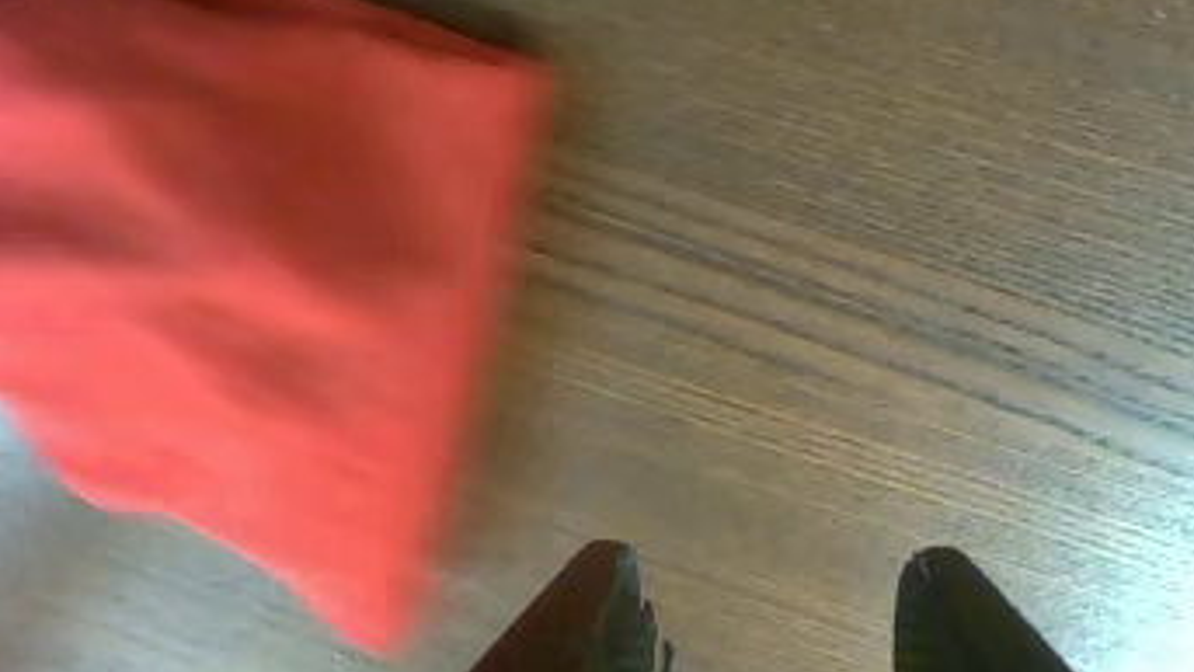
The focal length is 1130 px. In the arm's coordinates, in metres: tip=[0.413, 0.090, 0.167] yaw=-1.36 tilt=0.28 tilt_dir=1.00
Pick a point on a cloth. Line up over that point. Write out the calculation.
Cloth: pixel (99, 154)
Where the gripper would land: (921, 165)
Offset right in the picture ≈ -0.211 m
Offset up in the picture ≈ -0.005 m
Picture right, in the arm's axes = (cos(yaw), sin(yaw)) = (cos(-1.36), sin(-1.36)) = (0.209, -0.978)
Picture up, in the arm's axes = (-sin(yaw), cos(yaw)) = (0.978, 0.209)
Move = offset right × picture right + offset up × picture up = -0.211 × (0.209, -0.978) + (-0.005) × (0.978, 0.209) = (-0.049, 0.205) m
Target = tip + move = (0.413, 0.090) + (-0.049, 0.205) = (0.364, 0.295) m
Length of the move = √((-0.049)² + 0.205²) = 0.211 m
Lined up before moving (within 0.02 m)? 0.211 ≥ 0.02, so no
